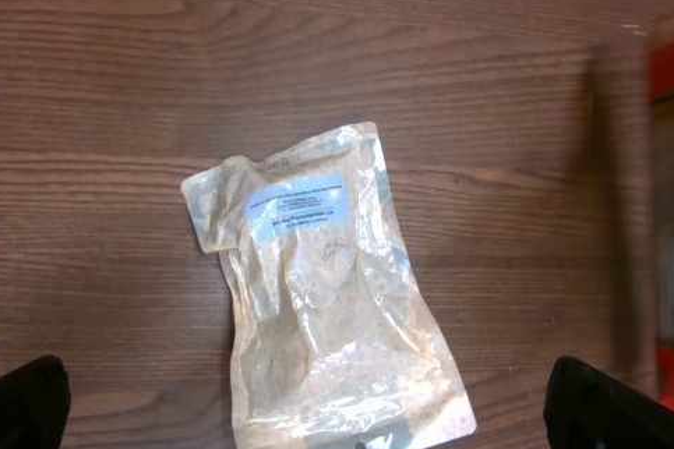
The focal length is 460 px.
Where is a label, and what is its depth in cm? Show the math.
Pixel: (302, 204)
Edge pixels: (291, 182), (303, 226)
Apparent size = √((303 − 291)² + (226 − 182)²) = 46 px
Actual size ≈ 3.1 cm
Depth = focal length × actual size / apparent size = 460 × 3.1 / 46 = 31.0 cm
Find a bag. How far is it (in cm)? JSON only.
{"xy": [350, 399], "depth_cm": 29.8}
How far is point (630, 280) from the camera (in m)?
0.388
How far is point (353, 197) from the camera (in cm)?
32.8
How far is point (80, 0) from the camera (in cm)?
32.7
